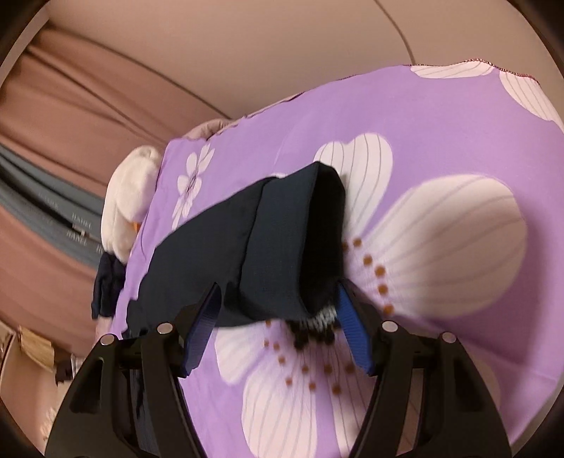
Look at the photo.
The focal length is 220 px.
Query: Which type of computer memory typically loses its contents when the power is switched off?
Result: RAM (random-access memory)
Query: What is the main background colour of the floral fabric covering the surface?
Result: Purple
Query: Please verify whether the lens is less than 5.7 centimeters from the spot located at (293, 240). (Y/N)
Result: N.
Query: How far is point (446, 124) from where the picture was taken? [cm]
Result: Maybe 9.5 centimeters.
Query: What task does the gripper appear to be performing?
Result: Handling or folding a dark cloth item
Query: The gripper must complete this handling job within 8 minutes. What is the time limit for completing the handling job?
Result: 8 minutes
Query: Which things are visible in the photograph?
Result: Dark cloth, floral sheet, curtains, white fluffy item, gripper
